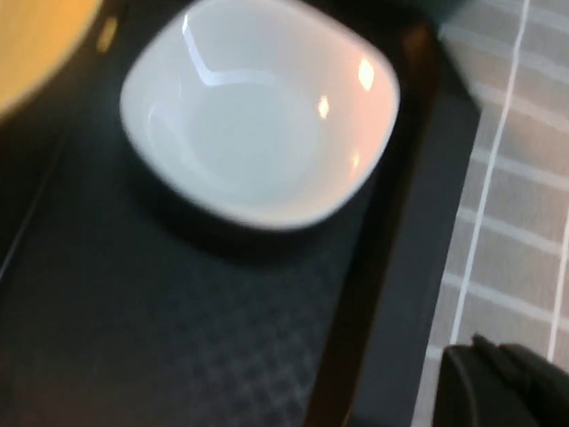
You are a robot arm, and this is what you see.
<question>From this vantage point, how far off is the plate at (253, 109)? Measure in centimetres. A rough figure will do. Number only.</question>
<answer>35</answer>
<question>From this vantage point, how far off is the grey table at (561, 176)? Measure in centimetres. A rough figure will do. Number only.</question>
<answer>38</answer>
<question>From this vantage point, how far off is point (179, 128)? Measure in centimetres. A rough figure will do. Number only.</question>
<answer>33</answer>
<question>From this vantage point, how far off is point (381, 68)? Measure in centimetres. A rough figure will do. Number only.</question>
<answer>34</answer>
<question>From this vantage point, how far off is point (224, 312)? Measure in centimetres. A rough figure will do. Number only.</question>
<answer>30</answer>
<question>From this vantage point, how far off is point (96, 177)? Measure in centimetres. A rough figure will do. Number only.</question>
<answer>32</answer>
